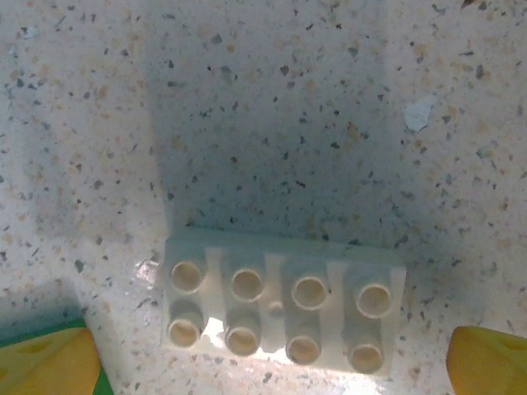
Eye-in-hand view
(1) Is the white lego's width bigger than 0.064 meters? Reply YES or NO.
Solution: NO
(2) For this image, determine the depth of the white lego. In meters, please. Tell me briefly.
Solution: Depth: 0.099 meters.
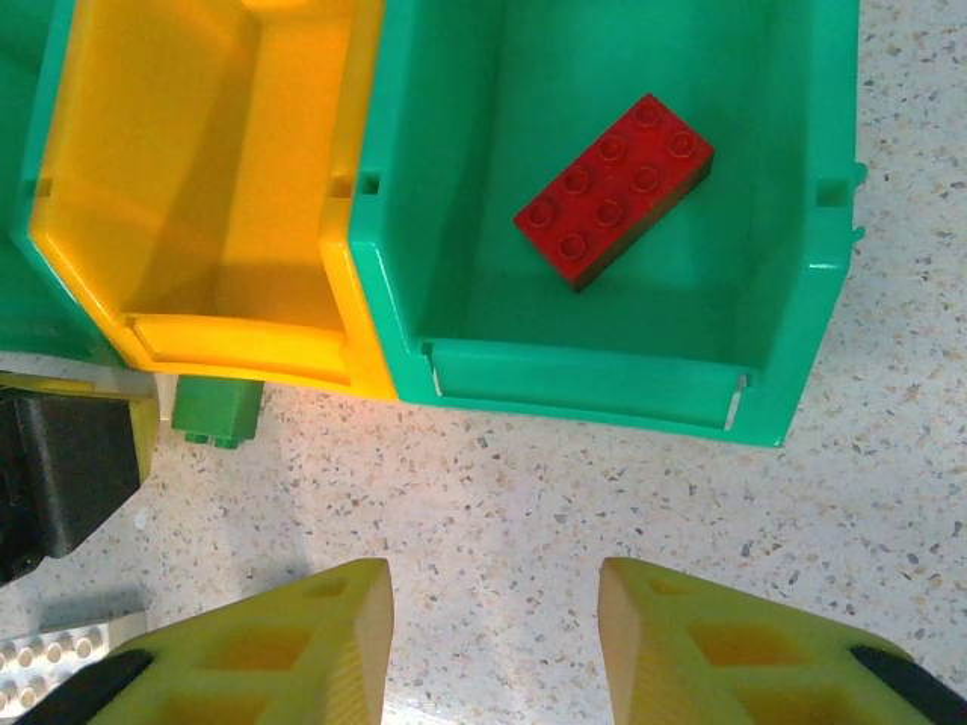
(3) Is the red lego's width bigger than 0.06 meters? Reply YES or NO.
Solution: NO
(4) For this image, determine the depth of the red lego. In meters, please. Tell me briefly.
Solution: Depth: 0.200 meters.
